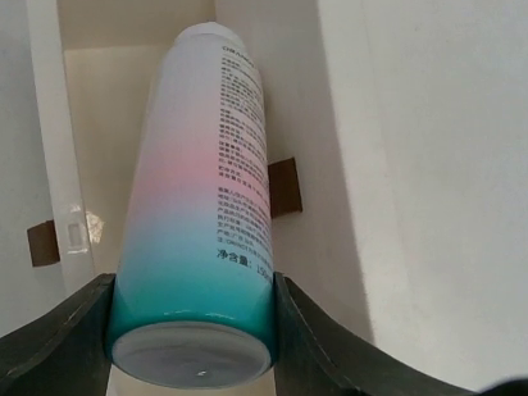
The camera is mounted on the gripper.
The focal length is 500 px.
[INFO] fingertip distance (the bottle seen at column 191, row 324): 0.038 m.
